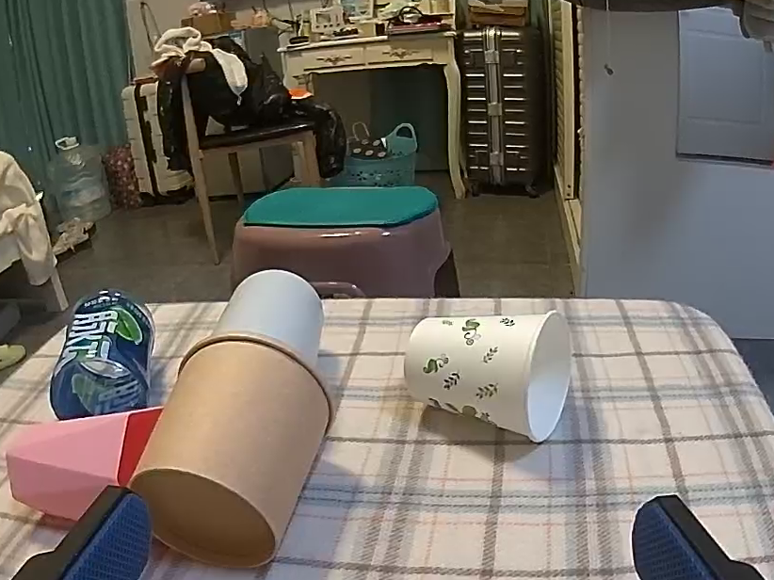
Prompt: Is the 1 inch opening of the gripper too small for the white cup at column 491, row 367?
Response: yes

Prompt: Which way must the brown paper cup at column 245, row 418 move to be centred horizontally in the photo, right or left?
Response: right

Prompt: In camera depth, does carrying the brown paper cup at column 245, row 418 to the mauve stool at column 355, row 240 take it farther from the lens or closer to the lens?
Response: farther

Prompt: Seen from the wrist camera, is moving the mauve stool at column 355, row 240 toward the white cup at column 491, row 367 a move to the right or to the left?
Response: right

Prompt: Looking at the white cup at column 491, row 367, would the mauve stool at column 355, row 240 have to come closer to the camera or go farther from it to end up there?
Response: closer

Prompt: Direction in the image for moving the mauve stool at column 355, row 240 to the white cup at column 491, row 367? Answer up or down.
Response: down

